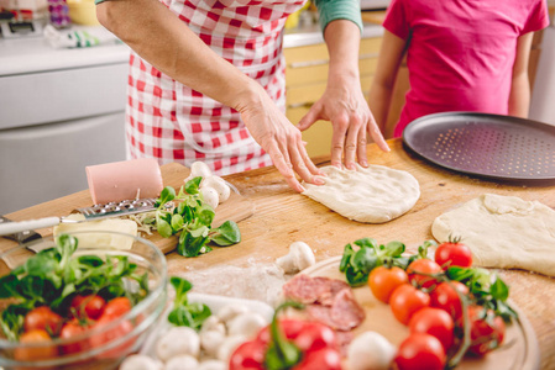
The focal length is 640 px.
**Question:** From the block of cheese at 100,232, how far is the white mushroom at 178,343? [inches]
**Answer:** 8.0 inches.

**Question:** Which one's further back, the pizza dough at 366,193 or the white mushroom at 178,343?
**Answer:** The pizza dough.

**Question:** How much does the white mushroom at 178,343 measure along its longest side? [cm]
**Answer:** 4.8 centimetres.

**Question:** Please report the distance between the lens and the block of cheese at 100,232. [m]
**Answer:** 0.814 metres.

